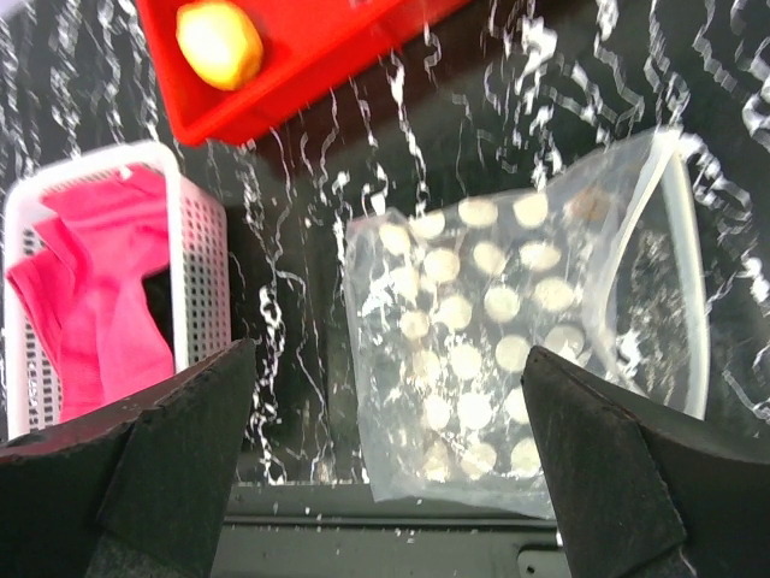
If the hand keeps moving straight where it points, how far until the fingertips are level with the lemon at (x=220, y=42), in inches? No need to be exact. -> 15 in.
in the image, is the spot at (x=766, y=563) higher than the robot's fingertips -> No.
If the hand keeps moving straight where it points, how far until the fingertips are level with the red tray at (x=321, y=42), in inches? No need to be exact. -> 13 in.
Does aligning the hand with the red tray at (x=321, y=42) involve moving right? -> No.
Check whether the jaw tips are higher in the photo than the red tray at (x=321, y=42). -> No.
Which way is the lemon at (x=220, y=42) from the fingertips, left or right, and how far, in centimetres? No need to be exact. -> 16 cm left, roughly.
